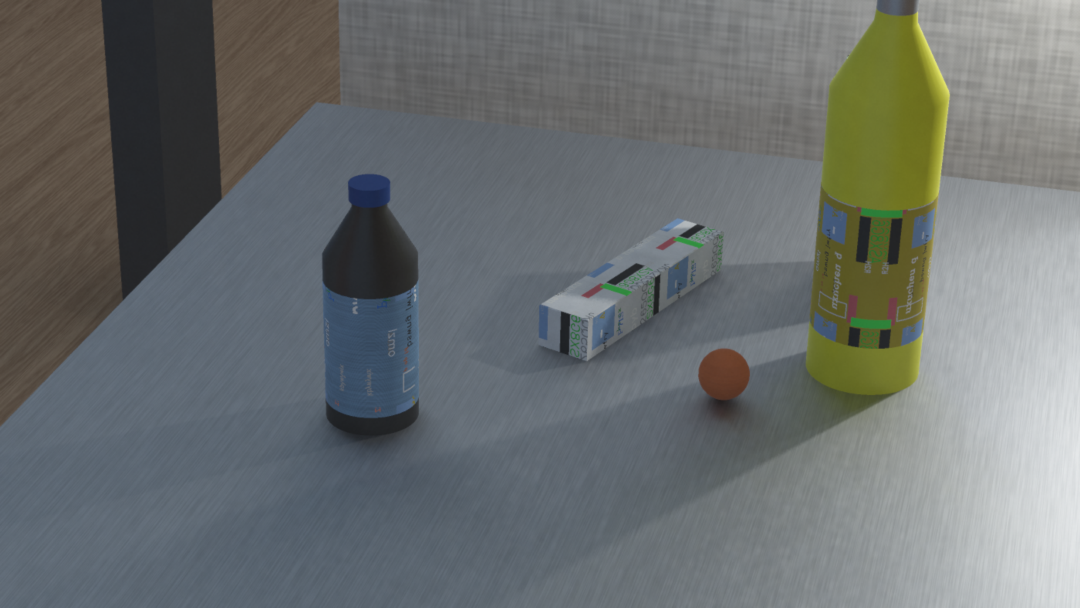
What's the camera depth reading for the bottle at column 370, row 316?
approx. 157 cm
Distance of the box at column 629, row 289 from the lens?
approx. 176 cm
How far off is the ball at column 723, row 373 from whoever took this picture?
approx. 165 cm
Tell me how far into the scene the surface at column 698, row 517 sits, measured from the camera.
approx. 152 cm
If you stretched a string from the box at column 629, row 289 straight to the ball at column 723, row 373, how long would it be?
approx. 14 cm
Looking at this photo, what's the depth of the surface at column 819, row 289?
approx. 168 cm
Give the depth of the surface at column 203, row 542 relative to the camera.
approx. 148 cm
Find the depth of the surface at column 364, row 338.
approx. 158 cm
